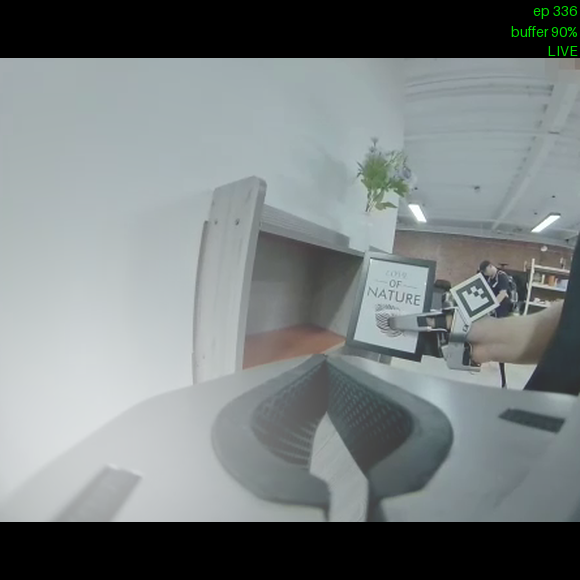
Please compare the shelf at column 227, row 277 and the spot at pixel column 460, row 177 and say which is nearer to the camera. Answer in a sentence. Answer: From the camera's viewpoint, the closer of the shelf at column 227, row 277 and the spot at pixel column 460, row 177 is the shelf at column 227, row 277.
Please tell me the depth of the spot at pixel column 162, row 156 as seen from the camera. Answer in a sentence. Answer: In camera coordinates, the spot at pixel column 162, row 156 has a depth of 226 mm.
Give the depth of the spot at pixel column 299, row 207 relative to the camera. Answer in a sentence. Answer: Looking through the camera, the spot at pixel column 299, row 207 is about 430 mm away.
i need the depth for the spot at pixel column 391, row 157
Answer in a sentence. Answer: The camera is separated from the spot at pixel column 391, row 157 by 387 mm.
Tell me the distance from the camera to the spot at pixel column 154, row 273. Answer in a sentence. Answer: Relative to the camera, the spot at pixel column 154, row 273 sits at a depth of 270 mm.
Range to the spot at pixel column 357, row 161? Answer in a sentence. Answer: The spot at pixel column 357, row 161 sits 552 mm from the camera.
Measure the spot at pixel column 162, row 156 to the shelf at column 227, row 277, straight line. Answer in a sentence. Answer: distance from the spot at pixel column 162, row 156 to the shelf at column 227, row 277 is roughly 202 mm
